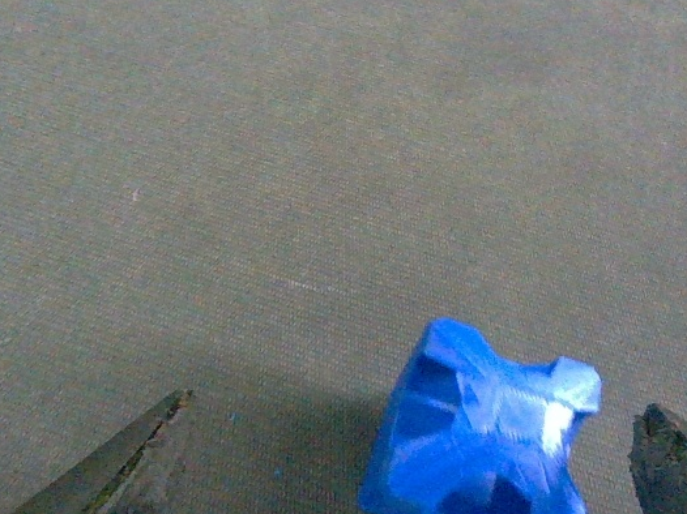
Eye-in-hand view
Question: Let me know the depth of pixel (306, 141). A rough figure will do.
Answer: Around 26 cm.

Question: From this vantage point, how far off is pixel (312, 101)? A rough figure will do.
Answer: Around 28 cm.

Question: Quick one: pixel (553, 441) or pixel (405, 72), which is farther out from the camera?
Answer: Pixel (405, 72).

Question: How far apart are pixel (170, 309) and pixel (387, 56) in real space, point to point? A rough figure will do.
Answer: Around 18 cm.

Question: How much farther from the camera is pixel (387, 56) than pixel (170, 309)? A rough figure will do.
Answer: Around 8 cm.

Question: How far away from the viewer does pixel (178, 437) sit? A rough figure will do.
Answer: Around 9 cm.

